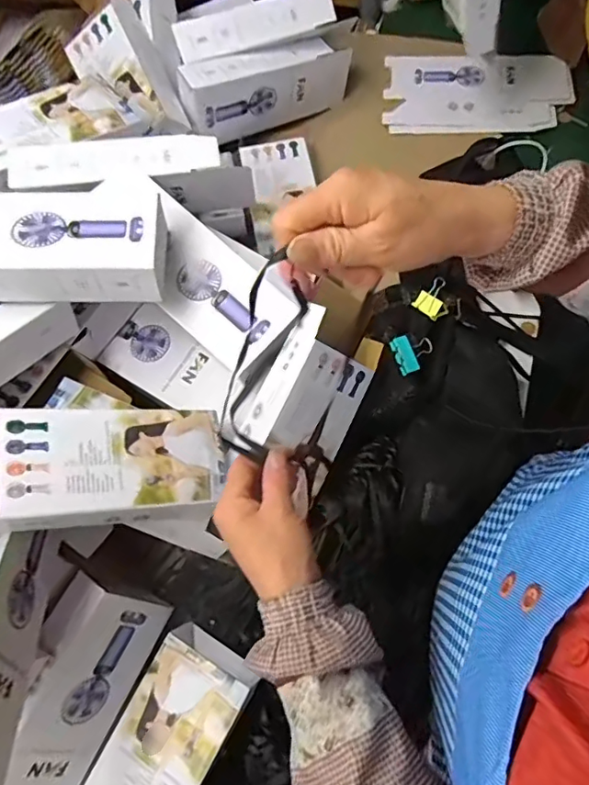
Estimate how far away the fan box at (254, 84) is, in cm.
79.1
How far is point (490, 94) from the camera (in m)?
0.842
